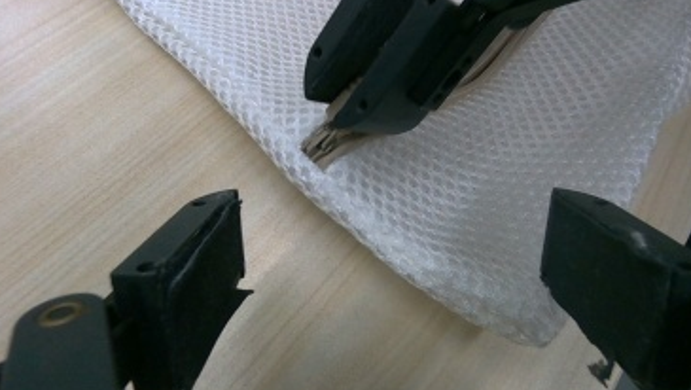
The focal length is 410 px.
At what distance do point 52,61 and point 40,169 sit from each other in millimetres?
47

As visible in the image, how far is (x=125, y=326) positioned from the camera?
0.063m

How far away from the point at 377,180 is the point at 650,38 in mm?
131

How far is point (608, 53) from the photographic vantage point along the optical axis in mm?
158

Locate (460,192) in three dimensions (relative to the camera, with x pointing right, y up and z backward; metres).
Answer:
(0.039, 0.001, -0.136)

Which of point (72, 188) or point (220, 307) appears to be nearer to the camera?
point (220, 307)

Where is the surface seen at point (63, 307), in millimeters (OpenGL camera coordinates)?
(-42, -17, -62)

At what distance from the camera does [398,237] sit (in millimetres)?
127

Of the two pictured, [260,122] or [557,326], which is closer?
[557,326]

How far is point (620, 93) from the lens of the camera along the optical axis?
15.1 centimetres

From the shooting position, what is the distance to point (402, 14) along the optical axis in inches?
3.78

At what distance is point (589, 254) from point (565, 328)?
0.183 feet

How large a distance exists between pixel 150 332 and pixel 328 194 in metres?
0.072

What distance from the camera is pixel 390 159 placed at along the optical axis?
137 millimetres

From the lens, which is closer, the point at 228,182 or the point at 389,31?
the point at 389,31

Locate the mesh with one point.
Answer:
(531,146)

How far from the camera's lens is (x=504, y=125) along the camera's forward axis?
14.7cm

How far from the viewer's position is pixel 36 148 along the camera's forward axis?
14.0cm
